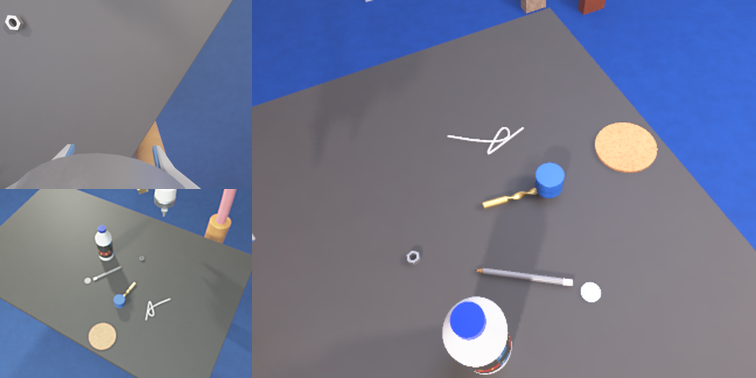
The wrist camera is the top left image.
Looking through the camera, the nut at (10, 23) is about 215 millimeters away.
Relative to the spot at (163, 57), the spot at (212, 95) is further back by 927 millimeters.
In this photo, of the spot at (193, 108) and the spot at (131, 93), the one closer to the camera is the spot at (131, 93).
